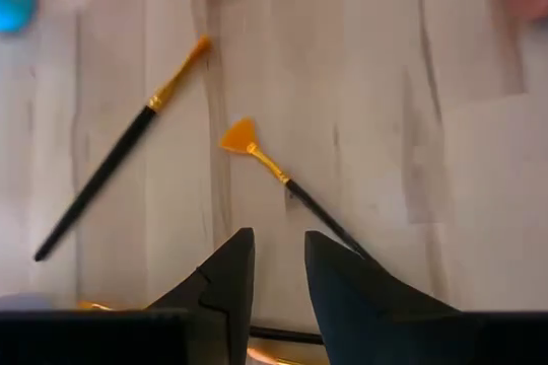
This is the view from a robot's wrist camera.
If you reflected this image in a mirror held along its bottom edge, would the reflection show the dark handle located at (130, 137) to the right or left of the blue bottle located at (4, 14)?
right
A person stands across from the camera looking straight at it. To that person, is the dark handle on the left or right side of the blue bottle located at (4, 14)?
left
